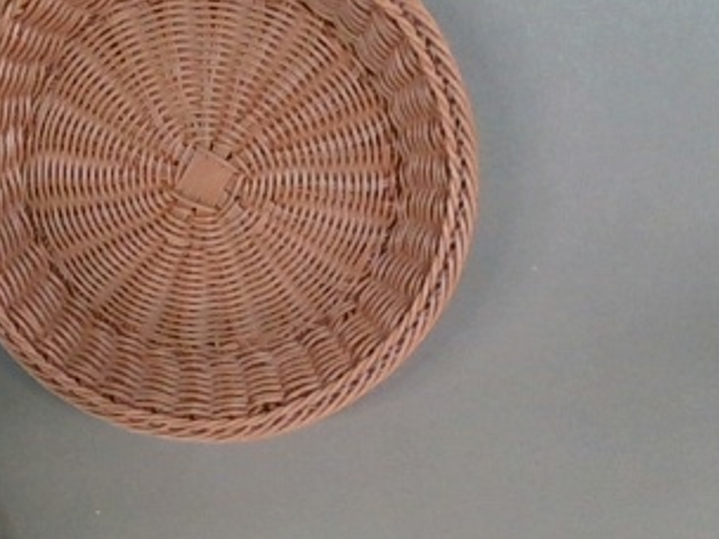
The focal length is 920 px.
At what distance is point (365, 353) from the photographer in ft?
1.71

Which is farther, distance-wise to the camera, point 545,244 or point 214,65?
point 545,244

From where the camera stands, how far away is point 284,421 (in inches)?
20.48

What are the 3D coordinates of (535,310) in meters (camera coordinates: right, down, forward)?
(0.103, 0.025, 0.571)

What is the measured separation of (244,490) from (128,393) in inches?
4.44

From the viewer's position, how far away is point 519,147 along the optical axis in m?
0.55

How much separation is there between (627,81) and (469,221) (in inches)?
5.09

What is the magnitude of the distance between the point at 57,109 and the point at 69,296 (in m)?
0.11

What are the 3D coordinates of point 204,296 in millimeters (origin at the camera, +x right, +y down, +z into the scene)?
(-93, 16, 543)

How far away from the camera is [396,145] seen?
52.8 centimetres

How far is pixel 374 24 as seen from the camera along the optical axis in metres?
0.49

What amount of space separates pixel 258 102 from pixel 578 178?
189mm

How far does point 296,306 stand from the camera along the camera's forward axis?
0.55 metres

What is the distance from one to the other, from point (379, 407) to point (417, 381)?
0.03 meters

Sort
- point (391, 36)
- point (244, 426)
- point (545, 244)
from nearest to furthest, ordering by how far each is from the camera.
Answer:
point (391, 36) → point (244, 426) → point (545, 244)

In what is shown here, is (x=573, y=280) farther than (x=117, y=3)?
Yes

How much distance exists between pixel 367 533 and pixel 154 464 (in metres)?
0.15

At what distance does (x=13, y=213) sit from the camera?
516 mm

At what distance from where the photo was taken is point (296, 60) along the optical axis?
51.2 cm

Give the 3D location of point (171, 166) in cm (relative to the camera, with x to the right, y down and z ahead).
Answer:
(-10.9, -5.9, 52.1)

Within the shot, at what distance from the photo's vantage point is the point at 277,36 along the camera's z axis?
0.51 m

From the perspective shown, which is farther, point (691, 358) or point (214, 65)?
point (691, 358)

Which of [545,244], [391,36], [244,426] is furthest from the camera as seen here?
[545,244]
